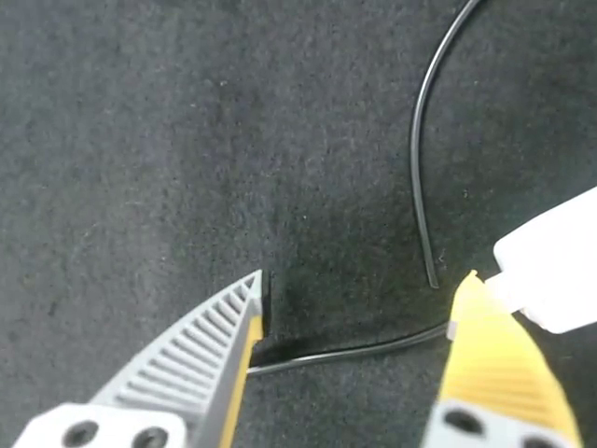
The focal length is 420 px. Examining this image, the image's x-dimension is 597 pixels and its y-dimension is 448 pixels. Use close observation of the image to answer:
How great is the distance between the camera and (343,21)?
0.426ft

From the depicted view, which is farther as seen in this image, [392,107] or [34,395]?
[34,395]

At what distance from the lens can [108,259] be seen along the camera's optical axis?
0.473ft

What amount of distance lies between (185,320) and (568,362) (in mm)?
125

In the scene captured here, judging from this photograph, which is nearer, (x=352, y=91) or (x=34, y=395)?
(x=352, y=91)

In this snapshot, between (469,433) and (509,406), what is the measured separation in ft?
0.036

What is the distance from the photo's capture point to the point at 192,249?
0.466ft

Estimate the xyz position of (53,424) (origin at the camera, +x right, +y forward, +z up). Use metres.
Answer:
(-0.039, 0.070, -0.034)

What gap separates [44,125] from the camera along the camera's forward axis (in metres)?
0.140

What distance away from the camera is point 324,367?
145 mm

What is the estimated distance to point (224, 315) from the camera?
4.28 inches

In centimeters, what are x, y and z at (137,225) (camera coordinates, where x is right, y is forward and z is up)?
(-5.0, 14.2, -0.2)

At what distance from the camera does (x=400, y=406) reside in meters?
0.145

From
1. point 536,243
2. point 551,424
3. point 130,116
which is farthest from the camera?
point 130,116

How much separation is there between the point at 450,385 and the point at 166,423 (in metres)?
0.051

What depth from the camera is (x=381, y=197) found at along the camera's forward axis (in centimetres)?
13.6

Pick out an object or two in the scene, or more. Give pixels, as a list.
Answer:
- thin black cable (354,350)

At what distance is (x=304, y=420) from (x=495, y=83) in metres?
0.126
